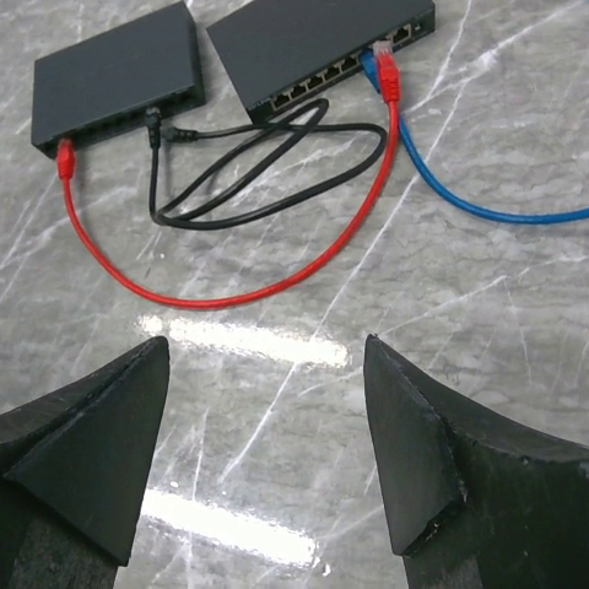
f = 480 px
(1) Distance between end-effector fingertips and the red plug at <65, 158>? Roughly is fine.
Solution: Close to 14in.
